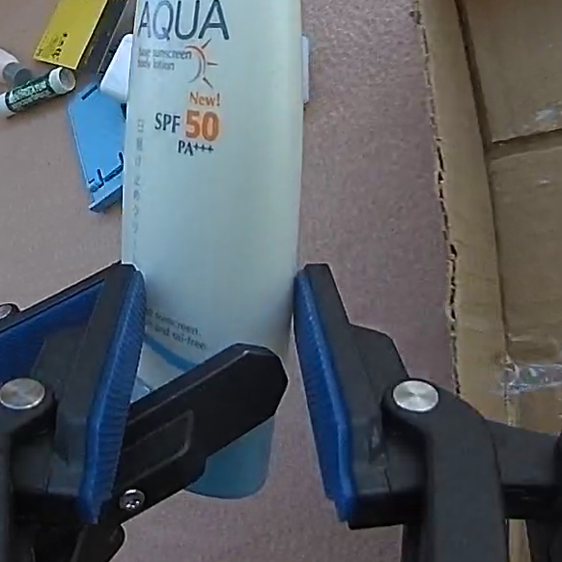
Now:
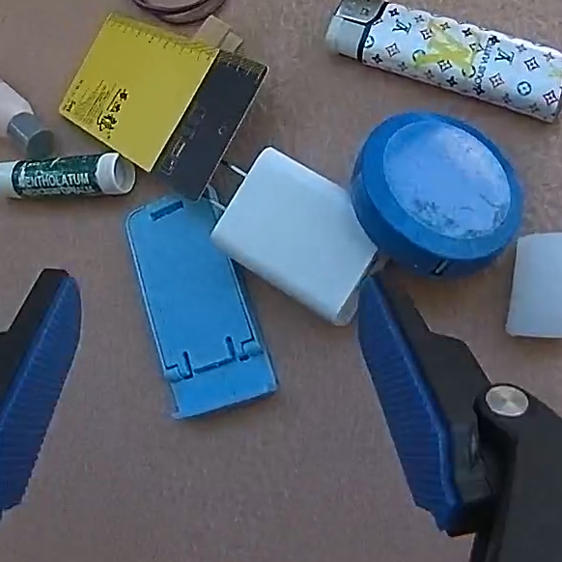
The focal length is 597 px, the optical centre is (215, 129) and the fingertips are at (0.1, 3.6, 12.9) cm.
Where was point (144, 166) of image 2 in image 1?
[74, 68]
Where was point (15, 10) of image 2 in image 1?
[8, 9]
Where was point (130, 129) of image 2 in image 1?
[68, 52]
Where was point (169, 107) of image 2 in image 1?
[86, 32]
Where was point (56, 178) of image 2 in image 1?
[28, 90]
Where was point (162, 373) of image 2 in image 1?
[86, 188]
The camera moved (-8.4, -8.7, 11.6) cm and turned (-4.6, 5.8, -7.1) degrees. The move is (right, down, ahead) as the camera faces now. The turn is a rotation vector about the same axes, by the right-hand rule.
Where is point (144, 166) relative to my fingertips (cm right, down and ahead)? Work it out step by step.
Same point in image 1: (74, 68)
Lens distortion: small
Without the rotation = (74, 68) rotated by (4.6, -5.8, 7.1) degrees = (18, -5)
Disparity in y = -5 - 166 = -171 px
Pixels from centre = -5 - 129 = -134 px
Depth = (focal length * move down - pixels from centre * move ahead) / disparity = (597 * (-8.7) - (-134) * 11.6) / (-171) = (-5193.9 - (-1554.4)) / (-171) = -3639.5 / (-171) = 21.3 cm
Right of the camera = (x - centre x) * depth / focal length = (144 - 215) * 21.3 / 597 = -2.5 cm
Down from the camera = (y - centre y) * depth / focal length = (166 - 129) * 21.3 / 597 = 1.3 cm
Offset = (right, down, depth) - fingertips = (-2.5, 1.3, 21.3) - (0.1, 3.6, 12.9) = (-2.6, -2.3, 8.4) cm
Between the fingers? no
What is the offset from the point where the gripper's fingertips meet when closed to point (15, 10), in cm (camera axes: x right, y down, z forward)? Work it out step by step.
Same point in image 1: (8, 9)
Lens distortion: too large to triangulate
Estimated depth ~ 29.3 cm
Right of the camera ~ -10.4 cm
Down from the camera ~ -6.2 cm
Offset = (right, down, depth) - fingertips = (-10.4, -6.2, 29.3) - (0.1, 3.6, 12.9) = (-10.5, -9.8, 16.4) cm
Between the fingers? no
